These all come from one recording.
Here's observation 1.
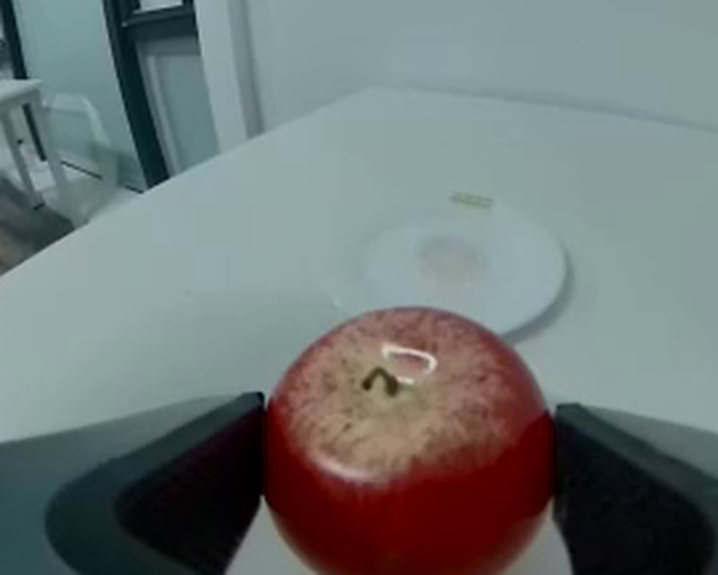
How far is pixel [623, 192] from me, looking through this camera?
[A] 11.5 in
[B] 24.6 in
[A]
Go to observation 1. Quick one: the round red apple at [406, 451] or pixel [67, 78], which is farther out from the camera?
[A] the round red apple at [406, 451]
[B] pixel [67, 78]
[B]
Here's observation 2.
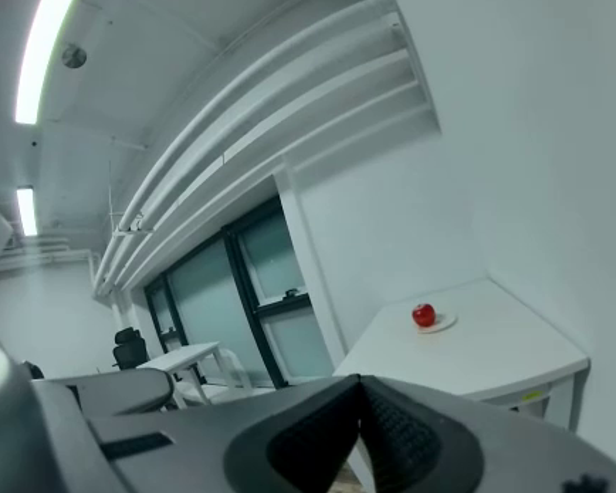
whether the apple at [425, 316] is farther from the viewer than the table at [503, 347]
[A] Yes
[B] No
[A]
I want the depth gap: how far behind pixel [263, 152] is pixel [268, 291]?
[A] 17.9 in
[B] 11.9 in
[A]
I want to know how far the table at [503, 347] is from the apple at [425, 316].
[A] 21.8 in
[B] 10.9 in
[B]
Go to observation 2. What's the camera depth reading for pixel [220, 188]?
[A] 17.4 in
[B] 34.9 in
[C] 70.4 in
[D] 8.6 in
[C]
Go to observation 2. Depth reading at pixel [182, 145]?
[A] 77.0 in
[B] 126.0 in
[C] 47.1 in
[C]
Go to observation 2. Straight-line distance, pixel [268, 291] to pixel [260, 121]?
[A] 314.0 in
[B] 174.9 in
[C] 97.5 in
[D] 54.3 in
[D]
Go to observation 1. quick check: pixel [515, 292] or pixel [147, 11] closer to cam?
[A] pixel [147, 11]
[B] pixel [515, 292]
[B]
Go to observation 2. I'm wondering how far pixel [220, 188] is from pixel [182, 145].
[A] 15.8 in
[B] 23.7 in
[B]
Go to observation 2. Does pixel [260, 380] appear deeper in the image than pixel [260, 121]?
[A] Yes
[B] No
[A]
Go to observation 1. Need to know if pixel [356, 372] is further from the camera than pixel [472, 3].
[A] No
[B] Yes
[A]
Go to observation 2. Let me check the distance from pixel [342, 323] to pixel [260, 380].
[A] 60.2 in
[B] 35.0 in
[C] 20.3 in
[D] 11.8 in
[A]
